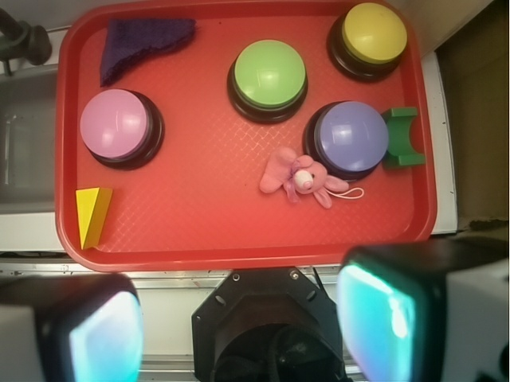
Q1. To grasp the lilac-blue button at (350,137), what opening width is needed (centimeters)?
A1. 7.9 cm

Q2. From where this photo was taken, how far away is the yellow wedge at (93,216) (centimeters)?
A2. 26.1 cm

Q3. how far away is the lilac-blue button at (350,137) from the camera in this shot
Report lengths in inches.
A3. 10.1 in

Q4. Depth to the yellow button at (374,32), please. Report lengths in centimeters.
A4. 26.2 cm

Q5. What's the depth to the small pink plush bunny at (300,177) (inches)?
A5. 10.0 in

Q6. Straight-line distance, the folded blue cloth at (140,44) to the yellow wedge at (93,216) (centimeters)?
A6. 19.6 cm

